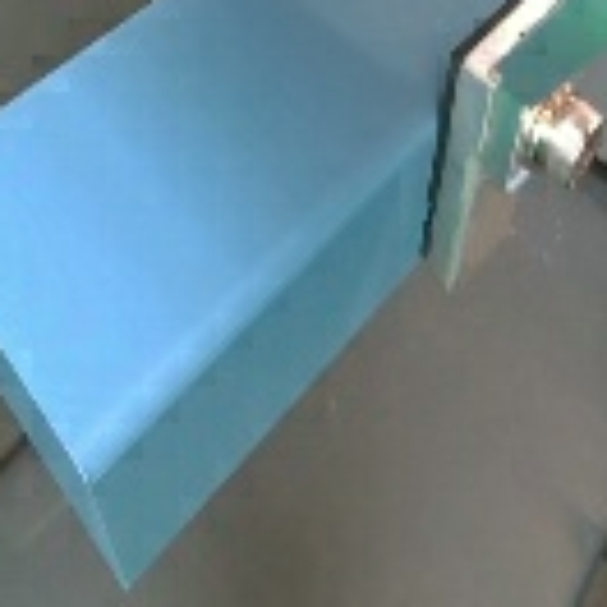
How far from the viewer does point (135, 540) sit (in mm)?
114

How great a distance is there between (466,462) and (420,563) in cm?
4.1

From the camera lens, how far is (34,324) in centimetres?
10.5

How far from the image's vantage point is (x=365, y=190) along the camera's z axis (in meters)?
0.12

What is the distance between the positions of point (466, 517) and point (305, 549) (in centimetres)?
6.8

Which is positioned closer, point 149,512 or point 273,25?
point 149,512

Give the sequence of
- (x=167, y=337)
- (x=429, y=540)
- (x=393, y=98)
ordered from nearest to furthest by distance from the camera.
(x=167, y=337), (x=393, y=98), (x=429, y=540)

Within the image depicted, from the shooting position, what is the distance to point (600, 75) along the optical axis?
373 millimetres

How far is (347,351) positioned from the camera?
1.094ft

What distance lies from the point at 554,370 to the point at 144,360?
0.879 feet

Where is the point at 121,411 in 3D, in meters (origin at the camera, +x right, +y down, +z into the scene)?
(-0.025, 0.011, 0.099)

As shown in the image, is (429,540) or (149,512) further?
(429,540)

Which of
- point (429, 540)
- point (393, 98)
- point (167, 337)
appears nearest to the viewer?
point (167, 337)

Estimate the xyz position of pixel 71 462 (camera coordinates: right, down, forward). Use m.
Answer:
(-0.031, 0.016, 0.098)

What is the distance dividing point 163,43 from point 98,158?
0.02 meters

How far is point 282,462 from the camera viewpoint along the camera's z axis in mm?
309

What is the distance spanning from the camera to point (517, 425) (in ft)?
1.04

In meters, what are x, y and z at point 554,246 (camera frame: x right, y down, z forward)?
(0.127, -0.022, 0.363)

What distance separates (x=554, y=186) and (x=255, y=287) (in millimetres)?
307

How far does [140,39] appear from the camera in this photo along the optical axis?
5.29 inches

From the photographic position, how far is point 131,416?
0.10 meters

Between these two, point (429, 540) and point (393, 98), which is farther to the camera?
point (429, 540)

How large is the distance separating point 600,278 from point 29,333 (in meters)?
0.31
